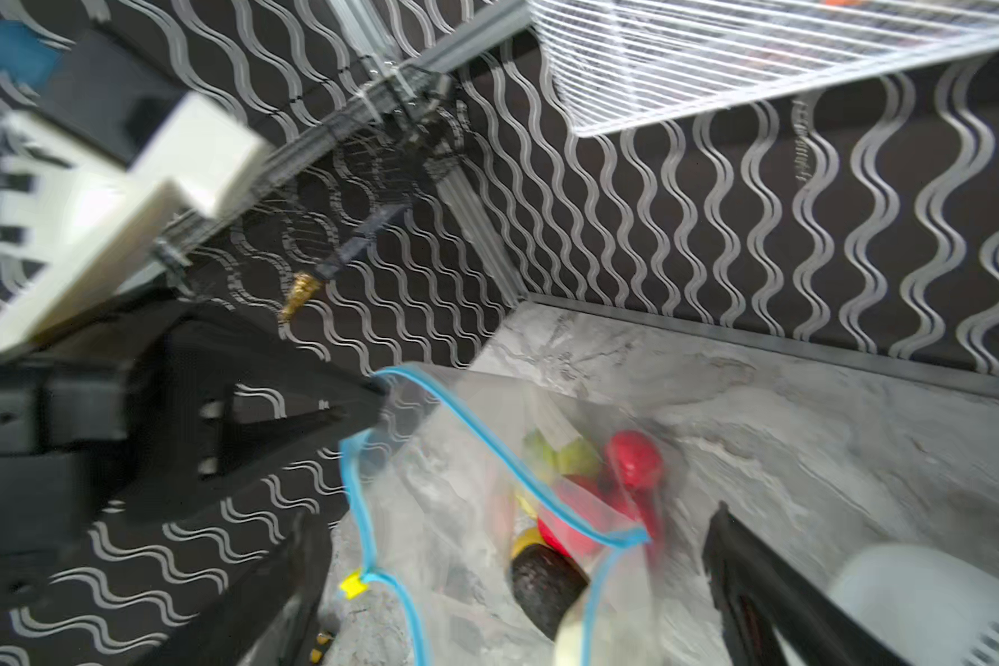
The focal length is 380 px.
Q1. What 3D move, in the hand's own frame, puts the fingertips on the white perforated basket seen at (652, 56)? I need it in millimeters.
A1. right 79 millimeters / up 116 millimeters / forward 190 millimeters

